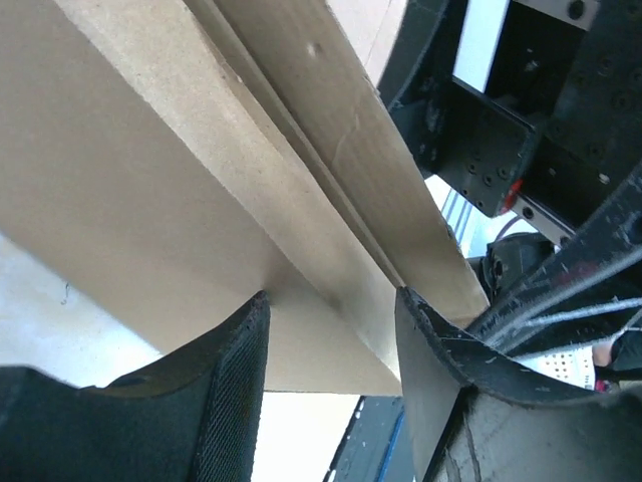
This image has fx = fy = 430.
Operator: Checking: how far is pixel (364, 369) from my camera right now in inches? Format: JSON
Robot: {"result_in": 6.4}
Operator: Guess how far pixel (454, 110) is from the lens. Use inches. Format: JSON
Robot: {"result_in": 7.3}
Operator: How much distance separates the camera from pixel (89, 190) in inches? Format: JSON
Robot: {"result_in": 5.4}
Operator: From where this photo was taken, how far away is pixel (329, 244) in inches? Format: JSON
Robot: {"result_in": 5.5}
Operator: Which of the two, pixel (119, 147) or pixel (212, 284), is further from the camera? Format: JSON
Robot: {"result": "pixel (212, 284)"}
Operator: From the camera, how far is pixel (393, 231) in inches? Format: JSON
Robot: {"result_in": 6.3}
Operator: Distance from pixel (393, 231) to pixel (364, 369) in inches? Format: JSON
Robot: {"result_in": 2.1}
